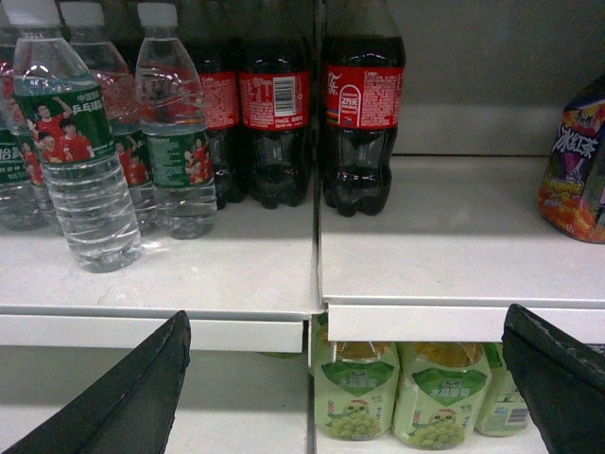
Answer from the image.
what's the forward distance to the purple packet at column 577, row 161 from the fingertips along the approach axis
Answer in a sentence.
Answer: The purple packet at column 577, row 161 is 29.1 cm ahead.
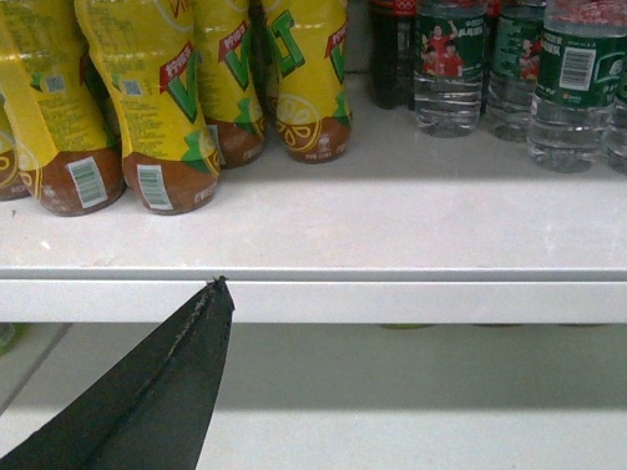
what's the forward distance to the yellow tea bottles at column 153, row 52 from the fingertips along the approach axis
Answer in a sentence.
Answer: The yellow tea bottles at column 153, row 52 are 23.5 cm ahead.
